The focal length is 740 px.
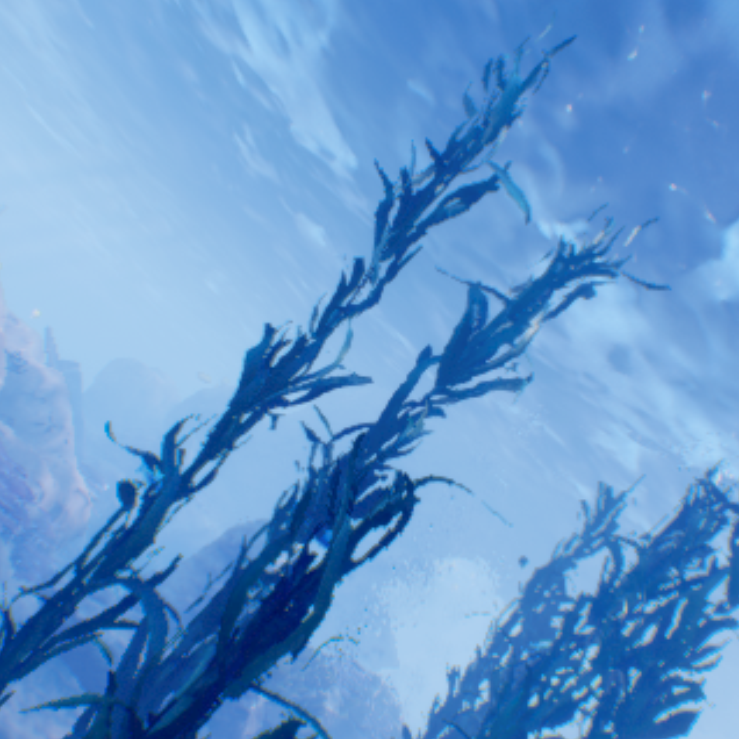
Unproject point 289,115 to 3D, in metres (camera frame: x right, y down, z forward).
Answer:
(-2.15, -6.90, 20.32)

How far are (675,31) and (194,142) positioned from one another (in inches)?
808

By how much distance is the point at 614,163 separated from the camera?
42.4 ft

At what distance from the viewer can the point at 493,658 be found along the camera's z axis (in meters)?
8.94

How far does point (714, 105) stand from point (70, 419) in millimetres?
14617

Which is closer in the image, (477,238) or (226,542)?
(226,542)

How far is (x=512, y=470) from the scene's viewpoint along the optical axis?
1203 inches

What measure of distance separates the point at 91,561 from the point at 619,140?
1090 cm

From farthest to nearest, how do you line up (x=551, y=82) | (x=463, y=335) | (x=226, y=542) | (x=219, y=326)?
(x=219, y=326) > (x=226, y=542) > (x=551, y=82) > (x=463, y=335)

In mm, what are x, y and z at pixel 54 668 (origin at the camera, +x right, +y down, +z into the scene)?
(-4492, 4281, 10758)

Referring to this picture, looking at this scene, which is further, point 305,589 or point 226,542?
point 226,542

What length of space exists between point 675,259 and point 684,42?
4479mm

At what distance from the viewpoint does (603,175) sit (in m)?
13.4

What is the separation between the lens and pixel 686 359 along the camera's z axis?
1584cm

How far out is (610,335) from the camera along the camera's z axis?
17.3 meters

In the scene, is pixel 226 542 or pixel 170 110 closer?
pixel 226 542

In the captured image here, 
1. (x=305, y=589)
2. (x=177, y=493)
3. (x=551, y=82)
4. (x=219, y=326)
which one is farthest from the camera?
(x=219, y=326)

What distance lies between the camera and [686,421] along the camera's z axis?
17818 mm

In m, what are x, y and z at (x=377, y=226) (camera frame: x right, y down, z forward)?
(0.07, -1.10, 5.73)

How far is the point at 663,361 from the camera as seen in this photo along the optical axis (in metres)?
16.5

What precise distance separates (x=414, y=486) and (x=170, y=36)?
2005cm

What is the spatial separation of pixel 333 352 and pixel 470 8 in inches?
961

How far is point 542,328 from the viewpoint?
19397 millimetres
